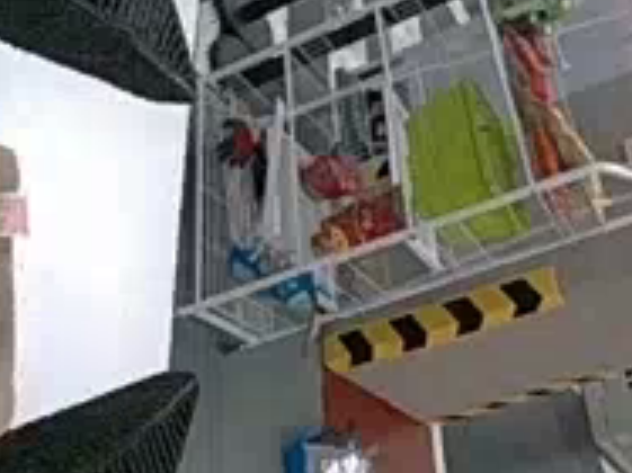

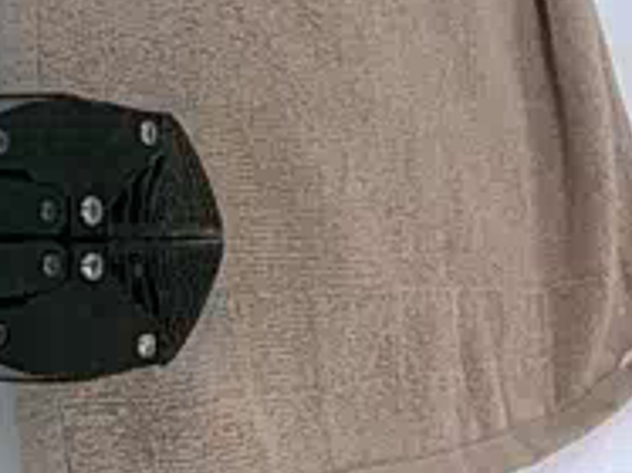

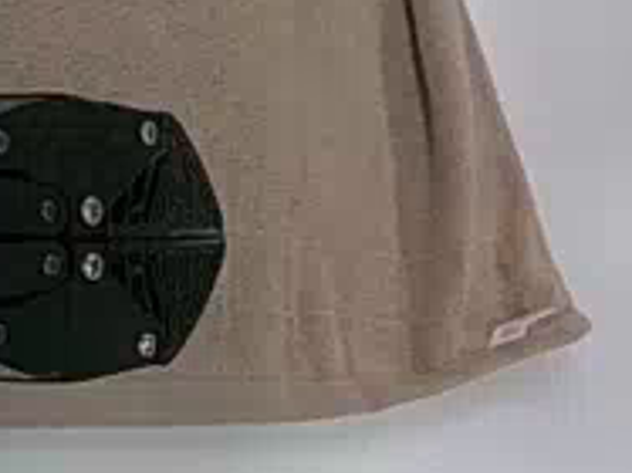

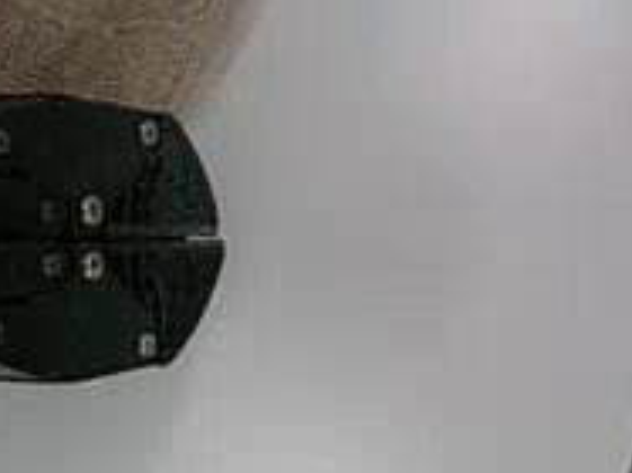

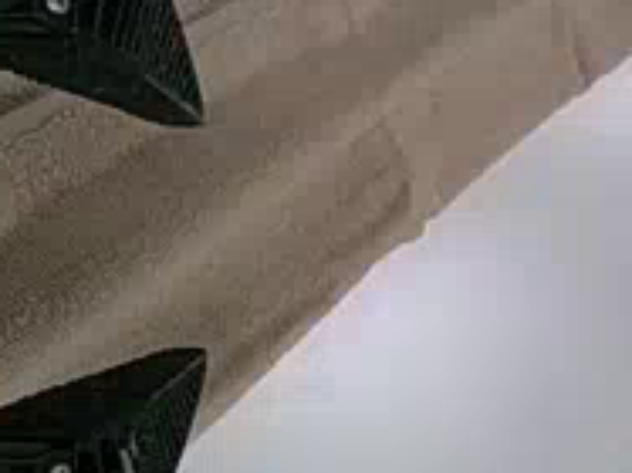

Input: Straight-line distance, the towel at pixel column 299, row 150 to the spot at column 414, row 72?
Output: The 3D distance between the towel at pixel column 299, row 150 and the spot at column 414, row 72 comes to 3 in.
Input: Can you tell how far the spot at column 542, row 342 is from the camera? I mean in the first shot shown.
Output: From where the picture was taken, the spot at column 542, row 342 is about 92 in away.
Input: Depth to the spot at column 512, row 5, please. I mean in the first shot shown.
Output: The spot at column 512, row 5 has a depth from the camera of 70 in.
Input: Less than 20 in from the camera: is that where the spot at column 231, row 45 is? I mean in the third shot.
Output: Yes
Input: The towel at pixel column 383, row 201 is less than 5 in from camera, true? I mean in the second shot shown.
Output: No
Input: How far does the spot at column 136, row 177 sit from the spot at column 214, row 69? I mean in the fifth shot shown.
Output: The real-world distance between the spot at column 214, row 69 and the spot at column 136, row 177 is approximately 2 in.
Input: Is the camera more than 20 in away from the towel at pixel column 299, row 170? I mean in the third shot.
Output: No
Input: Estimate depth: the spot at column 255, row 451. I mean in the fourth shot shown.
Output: The camera sees the spot at column 255, row 451 at a depth of 10 in.
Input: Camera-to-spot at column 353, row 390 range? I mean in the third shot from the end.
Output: The scene depth at the spot at column 353, row 390 is 12 in.
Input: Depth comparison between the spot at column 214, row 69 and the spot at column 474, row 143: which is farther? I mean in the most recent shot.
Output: Ranking the spot at column 214, row 69 and the spot at column 474, row 143 by depth, the farther comes out as the spot at column 474, row 143.
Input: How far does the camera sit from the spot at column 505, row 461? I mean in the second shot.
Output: The spot at column 505, row 461 has a depth from the camera of 11 in.
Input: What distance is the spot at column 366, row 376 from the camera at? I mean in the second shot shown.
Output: The picture puts the spot at column 366, row 376 at a depth of 10 in.
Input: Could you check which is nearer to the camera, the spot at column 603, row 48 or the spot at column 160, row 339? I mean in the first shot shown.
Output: The spot at column 603, row 48 and the spot at column 160, row 339 differ in depth, and the closer of them is the spot at column 160, row 339.
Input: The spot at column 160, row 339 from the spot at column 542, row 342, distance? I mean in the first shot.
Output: The straight-line distance between the spot at column 160, row 339 and the spot at column 542, row 342 is 80 in.
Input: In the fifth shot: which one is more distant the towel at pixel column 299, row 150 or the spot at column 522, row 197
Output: Comparing how far the towel at pixel column 299, row 150 and the spot at column 522, row 197 are from the camera, the farther is the spot at column 522, row 197.
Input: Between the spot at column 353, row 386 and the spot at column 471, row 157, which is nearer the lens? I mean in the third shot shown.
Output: In the depth comparison of the spot at column 471, row 157 and the spot at column 353, row 386, the closer one is the spot at column 353, row 386.
